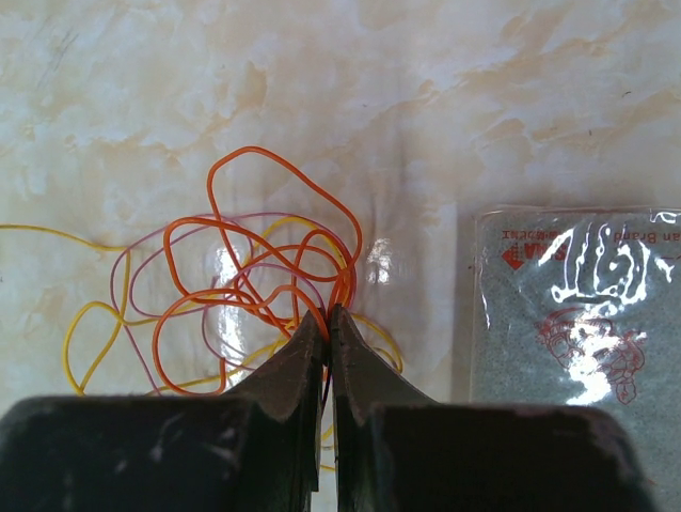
i need the depth for the spot at (148, 81)
[millimetres] No need to be exact. Digits only.
205
Depth of the spot at (136, 66) from the viewer (millimetres)? No need to be exact. Digits only.
207
Now find how far the spot at (148, 81) is from the spot at (348, 171). [millimetres] No need to be exact. Digits only.
113
Which of the spot at (416, 104) and the spot at (216, 329) is at the front, depth-wise?
spot at (416, 104)
How far are the spot at (136, 66) and the spot at (416, 104) from each other (millimetres)? No need to be exact. Digits only.
141
Depth to the spot at (348, 171), please. [millimetres] No need to be exact. Digits only.
180
Is the distance from the camera to the spot at (293, 194) smaller than the distance from the camera to the spot at (566, 303)?
No.
